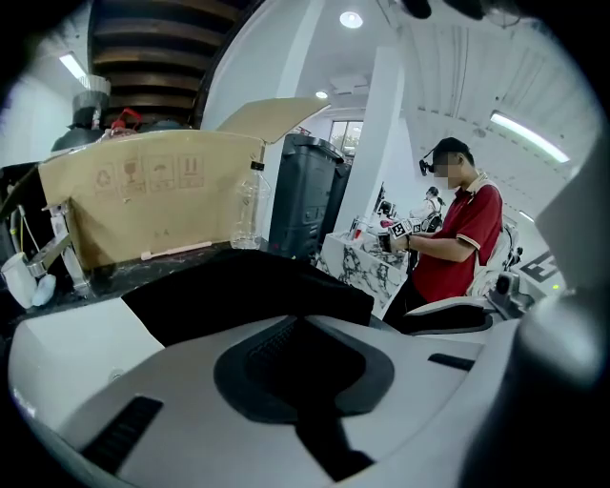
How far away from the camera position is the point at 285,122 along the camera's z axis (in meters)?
0.335

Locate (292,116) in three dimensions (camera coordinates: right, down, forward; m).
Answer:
(-0.032, -0.368, 0.338)

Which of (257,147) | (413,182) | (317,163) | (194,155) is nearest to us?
(194,155)

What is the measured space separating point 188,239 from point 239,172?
21.0cm

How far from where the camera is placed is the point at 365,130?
0.961 m

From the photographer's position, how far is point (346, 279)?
765 millimetres

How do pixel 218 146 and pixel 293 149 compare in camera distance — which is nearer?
pixel 218 146

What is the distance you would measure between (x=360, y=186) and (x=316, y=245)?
634mm

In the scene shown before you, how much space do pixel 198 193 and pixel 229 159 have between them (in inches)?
4.00

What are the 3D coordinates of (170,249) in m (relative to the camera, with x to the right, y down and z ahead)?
(-0.327, 0.015, 0.280)

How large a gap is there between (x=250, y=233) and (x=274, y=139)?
255mm

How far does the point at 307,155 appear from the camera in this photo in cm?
79.0

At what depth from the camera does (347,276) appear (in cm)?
75.6

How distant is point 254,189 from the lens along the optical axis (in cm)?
30.0

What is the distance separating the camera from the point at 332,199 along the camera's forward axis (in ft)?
4.410

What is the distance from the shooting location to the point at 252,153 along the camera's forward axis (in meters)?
0.299

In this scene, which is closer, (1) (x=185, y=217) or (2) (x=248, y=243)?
(1) (x=185, y=217)
